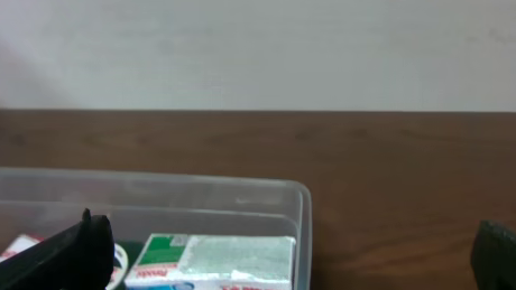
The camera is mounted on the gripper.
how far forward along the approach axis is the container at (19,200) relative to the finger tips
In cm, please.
I'd say 18.5 cm.

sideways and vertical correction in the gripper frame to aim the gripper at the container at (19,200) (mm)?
The gripper should go 242 mm left and 131 mm down.

